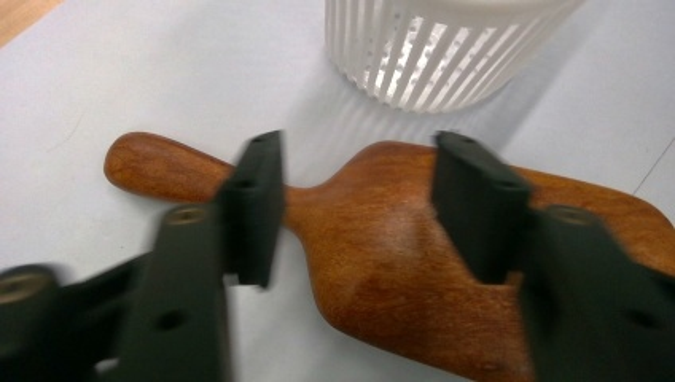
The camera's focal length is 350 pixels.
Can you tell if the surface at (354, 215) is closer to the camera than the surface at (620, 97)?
Yes.
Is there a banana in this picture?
No, there isn't one.
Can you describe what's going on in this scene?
A smooth, reddish-brown wooden object with a narrow handle and a broad body lies on a pale surface. Behind it stands a white container with slotted sides, only partly in view. The dark, blurry jaws of a gripper reach in from the bottom of the picture.
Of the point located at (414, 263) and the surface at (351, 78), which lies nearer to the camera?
The point located at (414, 263).
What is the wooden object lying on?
A pale, whitish-grey surface.
